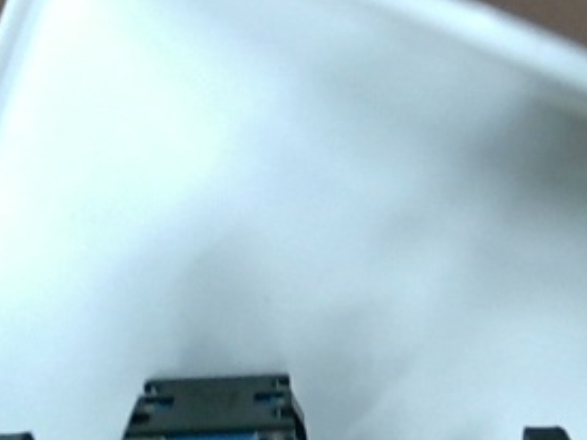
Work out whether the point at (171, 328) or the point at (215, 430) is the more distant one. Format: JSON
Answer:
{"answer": "point at (171, 328)"}
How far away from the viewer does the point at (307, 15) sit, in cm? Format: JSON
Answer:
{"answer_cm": 29}
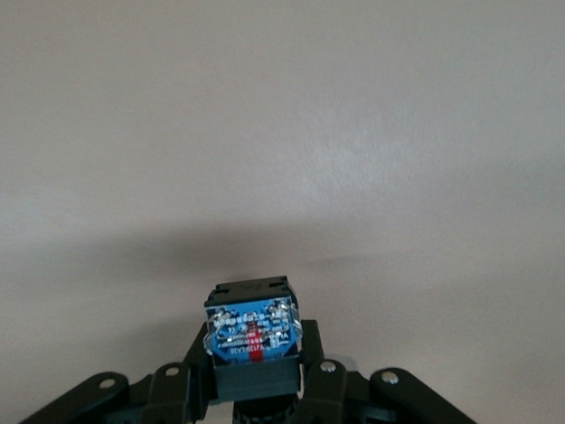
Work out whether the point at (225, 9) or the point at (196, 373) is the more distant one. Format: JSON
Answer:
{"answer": "point at (225, 9)"}
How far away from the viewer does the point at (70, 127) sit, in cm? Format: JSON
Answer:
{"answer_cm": 20}
